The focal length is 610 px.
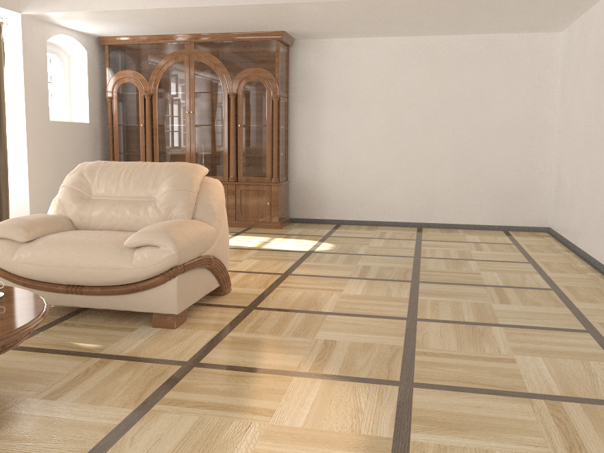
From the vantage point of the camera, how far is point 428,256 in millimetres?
5639

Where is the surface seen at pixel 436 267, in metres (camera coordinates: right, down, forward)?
(1.12, 0.35, 5.12)

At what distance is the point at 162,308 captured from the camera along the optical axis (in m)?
3.40

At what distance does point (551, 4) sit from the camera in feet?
18.1

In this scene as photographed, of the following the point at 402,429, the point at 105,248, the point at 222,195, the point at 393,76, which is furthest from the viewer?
the point at 393,76

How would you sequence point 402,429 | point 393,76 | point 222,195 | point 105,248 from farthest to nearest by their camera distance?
point 393,76, point 222,195, point 105,248, point 402,429

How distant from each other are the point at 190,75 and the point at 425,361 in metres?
5.34

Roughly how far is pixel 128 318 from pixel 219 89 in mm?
4242

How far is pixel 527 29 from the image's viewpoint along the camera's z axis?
674 cm

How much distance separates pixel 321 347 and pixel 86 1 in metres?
4.53

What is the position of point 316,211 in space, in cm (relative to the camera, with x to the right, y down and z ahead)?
(18, -19, 775)

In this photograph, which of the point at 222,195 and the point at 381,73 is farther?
the point at 381,73

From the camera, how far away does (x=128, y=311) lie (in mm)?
3732

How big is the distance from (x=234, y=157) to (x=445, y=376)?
4969mm

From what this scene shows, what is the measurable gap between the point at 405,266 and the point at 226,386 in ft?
9.30

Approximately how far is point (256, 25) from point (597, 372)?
5101 millimetres

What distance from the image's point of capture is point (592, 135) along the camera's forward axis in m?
5.50

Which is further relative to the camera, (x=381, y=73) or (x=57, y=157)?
(x=381, y=73)

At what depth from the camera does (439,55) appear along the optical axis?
720 centimetres

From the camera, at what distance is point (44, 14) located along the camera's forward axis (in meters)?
6.08

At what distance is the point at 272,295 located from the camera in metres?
4.16

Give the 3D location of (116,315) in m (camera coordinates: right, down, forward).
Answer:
(-1.12, 0.53, 3.64)

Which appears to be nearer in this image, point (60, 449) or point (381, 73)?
point (60, 449)
